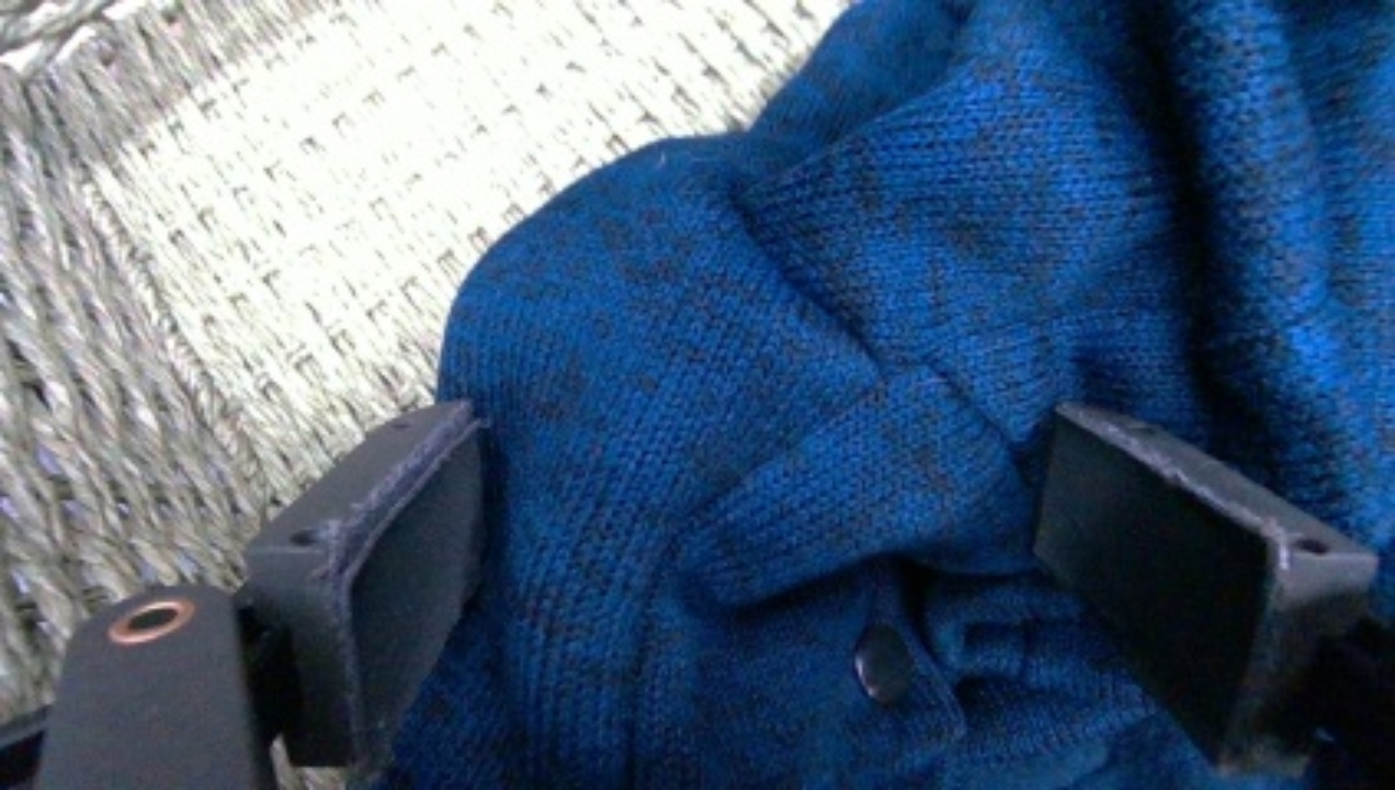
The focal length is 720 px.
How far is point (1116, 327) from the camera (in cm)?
8.9
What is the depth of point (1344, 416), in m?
0.097
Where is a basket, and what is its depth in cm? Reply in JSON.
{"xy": [212, 248], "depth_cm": 18.9}
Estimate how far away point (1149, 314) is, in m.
0.088
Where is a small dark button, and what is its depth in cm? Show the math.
Position in the image: (886, 659)
Edges: (885, 627), (885, 702)
Size in the image = 702 - 627 = 75 px
True size ~ 1.0 cm
Depth = focal length * true size / size in the image = 720 * 1.0 / 75 = 9.6 cm
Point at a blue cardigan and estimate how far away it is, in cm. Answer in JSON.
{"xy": [791, 297], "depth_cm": 8.9}
